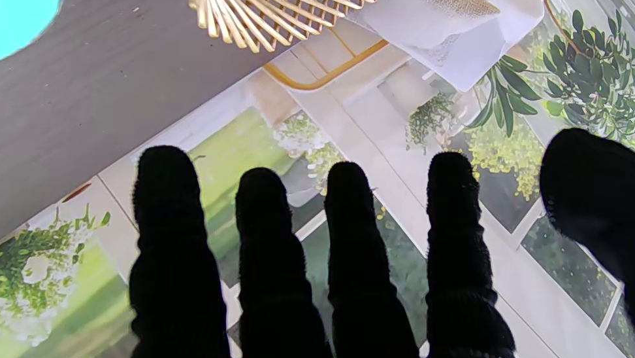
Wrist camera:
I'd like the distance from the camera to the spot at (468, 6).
About 55.7 cm.
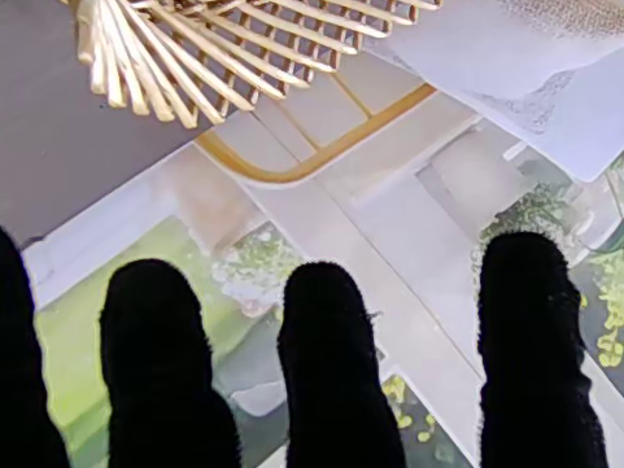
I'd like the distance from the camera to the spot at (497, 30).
About 58.2 cm.
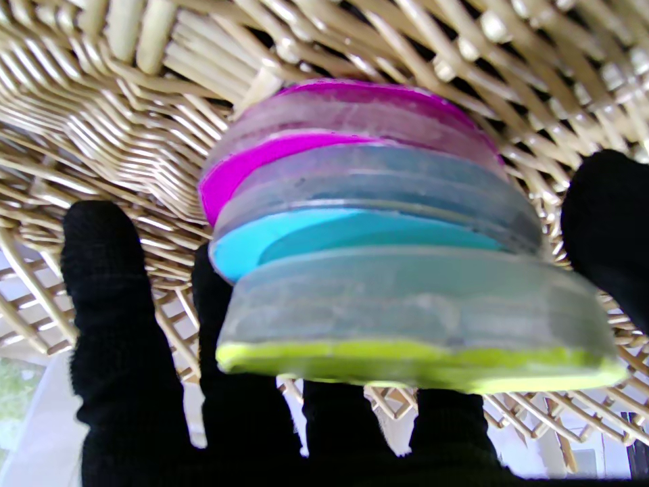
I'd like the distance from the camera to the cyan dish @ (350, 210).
About 6.6 cm.
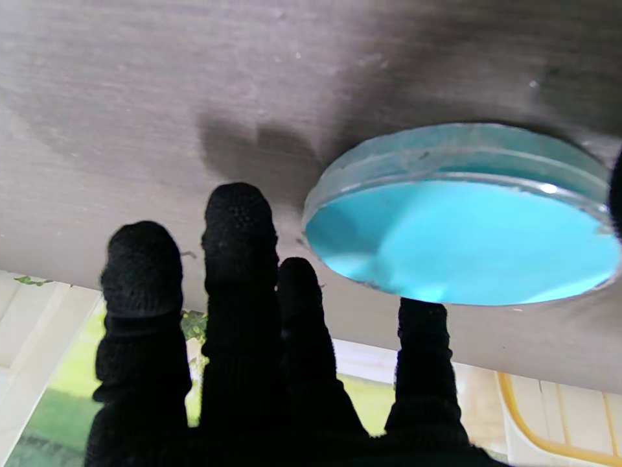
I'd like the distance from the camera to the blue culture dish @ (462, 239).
About 9.6 cm.
